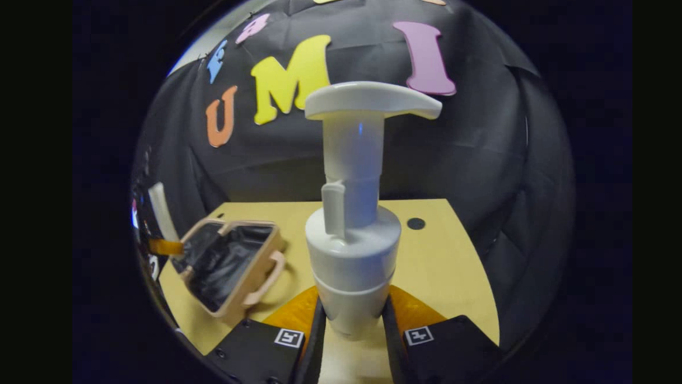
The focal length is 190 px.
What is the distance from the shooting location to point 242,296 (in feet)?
0.821

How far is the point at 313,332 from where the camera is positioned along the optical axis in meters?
0.069

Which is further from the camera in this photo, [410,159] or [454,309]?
[410,159]

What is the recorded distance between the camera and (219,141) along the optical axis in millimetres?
684

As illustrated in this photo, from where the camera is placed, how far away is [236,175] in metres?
0.749

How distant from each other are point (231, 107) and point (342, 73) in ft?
1.659

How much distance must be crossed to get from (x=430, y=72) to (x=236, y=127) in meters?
0.757

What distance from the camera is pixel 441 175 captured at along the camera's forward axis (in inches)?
21.52

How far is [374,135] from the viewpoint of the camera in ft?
0.212

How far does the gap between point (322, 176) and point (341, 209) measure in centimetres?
59.9

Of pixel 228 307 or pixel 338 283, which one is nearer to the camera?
pixel 338 283

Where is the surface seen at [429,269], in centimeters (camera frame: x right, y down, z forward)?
(17.8, 18.0, 31.0)

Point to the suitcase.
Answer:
(230, 267)

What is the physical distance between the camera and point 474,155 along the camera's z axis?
0.483m

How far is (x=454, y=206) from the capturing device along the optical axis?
59.0cm

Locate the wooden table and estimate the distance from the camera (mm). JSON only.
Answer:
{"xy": [445, 279], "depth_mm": 275}

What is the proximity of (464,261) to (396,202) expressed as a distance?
1.115 feet

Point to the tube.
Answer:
(161, 212)

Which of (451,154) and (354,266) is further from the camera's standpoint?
(451,154)

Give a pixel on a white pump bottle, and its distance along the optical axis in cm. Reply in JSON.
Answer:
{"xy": [352, 220], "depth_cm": 7.5}

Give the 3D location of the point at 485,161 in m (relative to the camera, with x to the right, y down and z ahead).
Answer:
(0.499, -0.128, 0.480)
